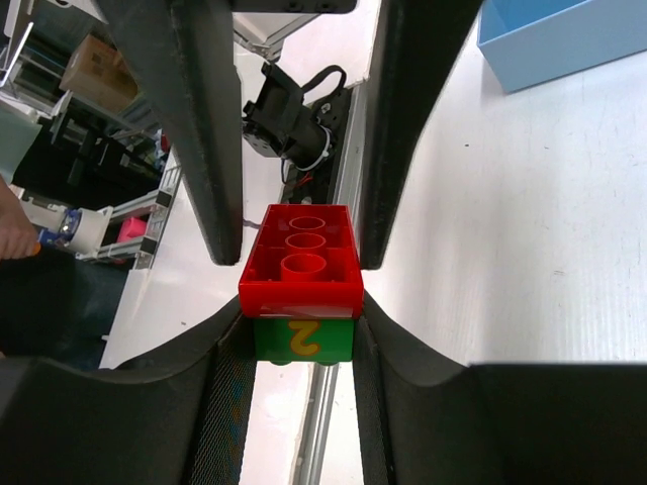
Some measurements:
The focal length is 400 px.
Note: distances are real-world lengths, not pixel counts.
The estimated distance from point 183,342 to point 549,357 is 28.7 centimeters.
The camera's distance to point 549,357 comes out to 28.9 centimeters.
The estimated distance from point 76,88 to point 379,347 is 503.0 centimeters.
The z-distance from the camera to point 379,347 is 8.7 centimeters.
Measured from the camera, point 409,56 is 7.4 centimeters away.
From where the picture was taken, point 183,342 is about 9.0 centimeters away.
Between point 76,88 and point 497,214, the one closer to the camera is point 497,214.
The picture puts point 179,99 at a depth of 8.0 centimeters.
